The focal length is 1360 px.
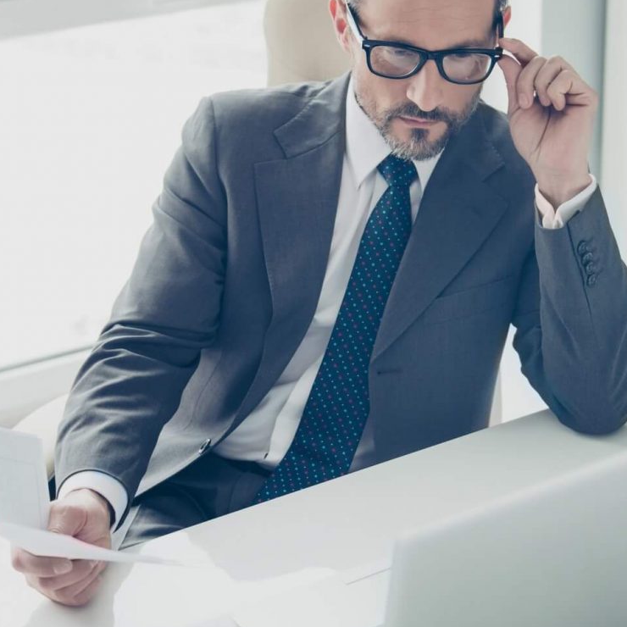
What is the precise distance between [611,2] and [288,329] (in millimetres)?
1631

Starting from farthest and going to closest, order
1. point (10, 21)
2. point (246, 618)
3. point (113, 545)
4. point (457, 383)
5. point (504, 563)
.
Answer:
1. point (10, 21)
2. point (457, 383)
3. point (113, 545)
4. point (246, 618)
5. point (504, 563)

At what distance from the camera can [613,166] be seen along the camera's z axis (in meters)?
3.10

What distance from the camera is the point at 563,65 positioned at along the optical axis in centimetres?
162

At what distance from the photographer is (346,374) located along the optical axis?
1.69 meters

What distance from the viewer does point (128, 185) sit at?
3.14 meters

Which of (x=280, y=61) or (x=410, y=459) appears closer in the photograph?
(x=410, y=459)

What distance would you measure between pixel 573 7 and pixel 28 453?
2.15 meters

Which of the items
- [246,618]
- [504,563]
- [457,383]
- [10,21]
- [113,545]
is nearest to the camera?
[504,563]

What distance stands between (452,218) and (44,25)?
1396 millimetres

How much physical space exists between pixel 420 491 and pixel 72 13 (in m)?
1.68

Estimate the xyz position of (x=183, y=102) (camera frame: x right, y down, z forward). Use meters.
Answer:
(-0.30, -0.49, 3.12)

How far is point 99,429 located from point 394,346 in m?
0.37

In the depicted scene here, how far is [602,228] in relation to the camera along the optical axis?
156 cm

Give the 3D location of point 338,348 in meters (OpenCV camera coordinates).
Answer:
(0.03, 0.04, 1.69)

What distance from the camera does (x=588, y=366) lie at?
1496mm

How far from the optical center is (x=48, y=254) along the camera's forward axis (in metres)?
3.12

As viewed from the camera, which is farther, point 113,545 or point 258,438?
point 258,438

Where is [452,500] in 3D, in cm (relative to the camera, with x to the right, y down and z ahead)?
(14, 19, 141)

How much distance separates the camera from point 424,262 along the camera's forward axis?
1643 millimetres

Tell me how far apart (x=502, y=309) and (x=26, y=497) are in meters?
0.71

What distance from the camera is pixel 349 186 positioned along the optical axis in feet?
5.66

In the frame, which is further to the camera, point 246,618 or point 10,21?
point 10,21
